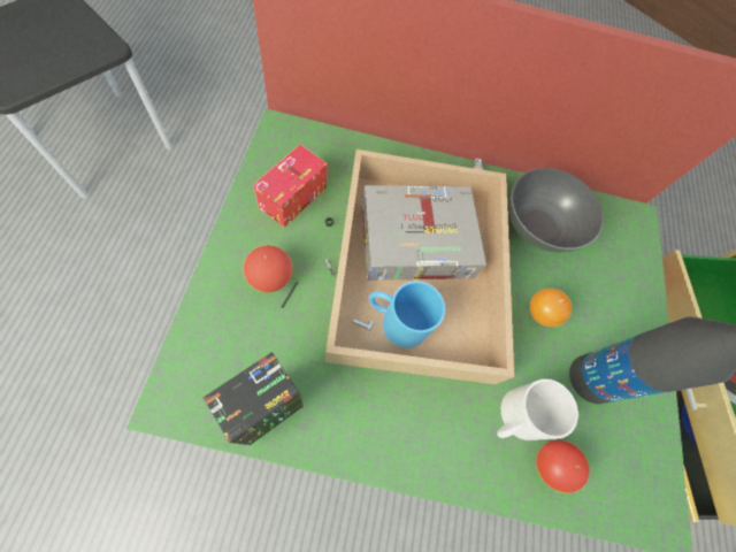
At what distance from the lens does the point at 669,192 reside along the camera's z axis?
196.5 cm

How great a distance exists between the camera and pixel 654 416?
72.3 cm

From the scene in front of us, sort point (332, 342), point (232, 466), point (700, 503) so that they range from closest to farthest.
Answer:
point (332, 342)
point (700, 503)
point (232, 466)

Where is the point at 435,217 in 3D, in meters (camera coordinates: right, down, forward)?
(0.125, -0.108, 0.758)

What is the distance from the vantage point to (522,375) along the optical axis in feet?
2.381

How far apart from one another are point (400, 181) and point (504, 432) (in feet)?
1.676

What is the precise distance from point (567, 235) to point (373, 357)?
503 mm

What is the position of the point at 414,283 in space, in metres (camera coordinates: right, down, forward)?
(0.075, 0.012, 0.658)

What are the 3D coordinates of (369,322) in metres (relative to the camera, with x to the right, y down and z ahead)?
(0.003, 0.083, 0.722)

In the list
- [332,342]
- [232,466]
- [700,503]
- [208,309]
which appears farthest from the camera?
[232,466]

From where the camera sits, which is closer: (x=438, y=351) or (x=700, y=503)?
(x=438, y=351)

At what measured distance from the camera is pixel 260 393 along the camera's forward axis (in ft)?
1.656

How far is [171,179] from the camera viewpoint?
1.679 metres

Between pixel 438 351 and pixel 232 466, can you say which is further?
pixel 232 466

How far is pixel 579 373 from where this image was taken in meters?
0.708

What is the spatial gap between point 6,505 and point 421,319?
4.489ft

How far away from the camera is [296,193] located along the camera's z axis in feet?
2.412

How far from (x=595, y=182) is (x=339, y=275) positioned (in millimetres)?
671

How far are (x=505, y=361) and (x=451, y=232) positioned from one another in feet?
0.806

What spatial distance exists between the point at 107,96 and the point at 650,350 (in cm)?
218.5

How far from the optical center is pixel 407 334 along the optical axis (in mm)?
643

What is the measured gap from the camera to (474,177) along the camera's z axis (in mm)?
812
